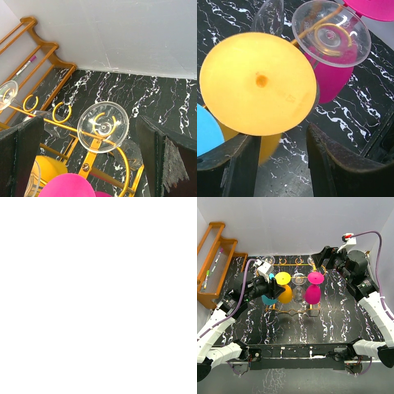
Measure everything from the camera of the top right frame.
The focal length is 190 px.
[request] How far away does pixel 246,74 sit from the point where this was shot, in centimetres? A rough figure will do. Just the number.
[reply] 12
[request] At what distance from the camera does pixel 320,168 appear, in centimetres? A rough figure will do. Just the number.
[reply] 9
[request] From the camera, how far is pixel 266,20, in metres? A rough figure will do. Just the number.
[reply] 0.30
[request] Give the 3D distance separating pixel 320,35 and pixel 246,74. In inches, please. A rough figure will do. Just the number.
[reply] 3
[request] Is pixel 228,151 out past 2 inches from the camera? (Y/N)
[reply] Y
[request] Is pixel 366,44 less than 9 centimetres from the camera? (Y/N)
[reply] N
